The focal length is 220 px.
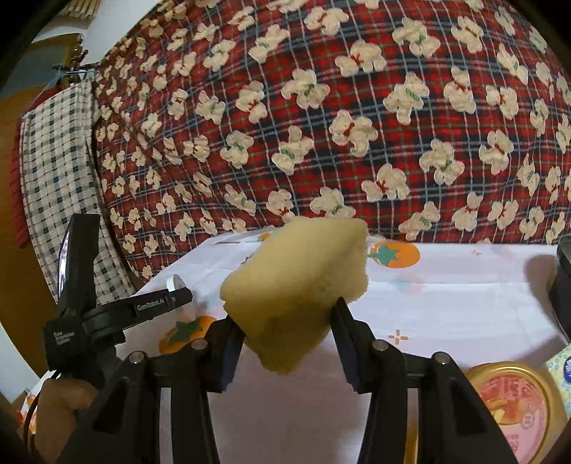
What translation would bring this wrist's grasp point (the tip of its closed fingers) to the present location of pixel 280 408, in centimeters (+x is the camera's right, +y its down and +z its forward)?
(-0.7, 9.7, 1.6)

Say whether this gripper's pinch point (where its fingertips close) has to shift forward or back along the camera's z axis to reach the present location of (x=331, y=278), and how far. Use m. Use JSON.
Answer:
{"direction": "back", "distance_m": 0.027}

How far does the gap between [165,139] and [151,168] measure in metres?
0.192

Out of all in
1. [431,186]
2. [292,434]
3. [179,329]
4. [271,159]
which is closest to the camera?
[292,434]

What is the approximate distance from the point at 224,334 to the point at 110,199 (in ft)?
2.788

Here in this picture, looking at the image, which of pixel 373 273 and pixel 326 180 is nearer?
pixel 373 273

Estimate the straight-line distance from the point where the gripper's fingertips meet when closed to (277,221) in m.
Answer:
0.327

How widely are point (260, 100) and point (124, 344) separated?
0.433 meters

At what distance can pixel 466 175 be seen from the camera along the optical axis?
0.247 metres

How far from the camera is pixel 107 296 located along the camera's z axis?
0.648 meters

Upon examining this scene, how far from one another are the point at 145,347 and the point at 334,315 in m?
0.254

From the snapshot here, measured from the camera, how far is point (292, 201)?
15.52 inches

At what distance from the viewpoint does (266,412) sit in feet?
0.468

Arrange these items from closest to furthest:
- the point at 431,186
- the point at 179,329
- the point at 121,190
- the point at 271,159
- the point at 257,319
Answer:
the point at 257,319, the point at 179,329, the point at 431,186, the point at 271,159, the point at 121,190

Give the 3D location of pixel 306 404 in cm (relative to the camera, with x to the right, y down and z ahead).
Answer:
(1.5, 12.9, 14.6)

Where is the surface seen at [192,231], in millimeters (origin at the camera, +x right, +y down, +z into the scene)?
(-270, -41, 582)

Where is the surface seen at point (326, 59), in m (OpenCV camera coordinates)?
(0.058, -0.285, 0.240)

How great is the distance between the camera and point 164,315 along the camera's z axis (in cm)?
28.1

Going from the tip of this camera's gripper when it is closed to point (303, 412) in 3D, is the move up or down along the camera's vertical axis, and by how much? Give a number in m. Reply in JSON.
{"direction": "down", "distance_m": 0.097}

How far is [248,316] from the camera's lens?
90mm

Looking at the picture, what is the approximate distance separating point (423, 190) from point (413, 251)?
105mm

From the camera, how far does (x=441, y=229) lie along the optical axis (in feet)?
1.033

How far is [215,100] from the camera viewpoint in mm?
335

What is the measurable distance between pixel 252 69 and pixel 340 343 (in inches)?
16.01

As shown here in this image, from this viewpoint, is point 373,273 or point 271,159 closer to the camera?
point 373,273

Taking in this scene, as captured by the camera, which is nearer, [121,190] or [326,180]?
[326,180]

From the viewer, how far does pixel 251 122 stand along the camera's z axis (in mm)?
335
